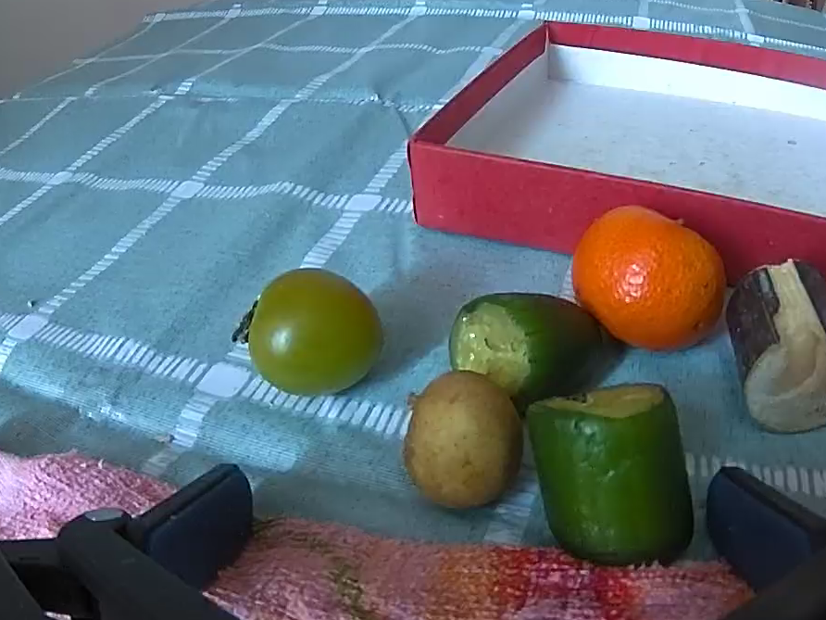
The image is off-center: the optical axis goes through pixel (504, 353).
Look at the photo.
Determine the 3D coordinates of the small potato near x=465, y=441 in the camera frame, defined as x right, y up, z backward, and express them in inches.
[-0.1, -1.1, -5.6]
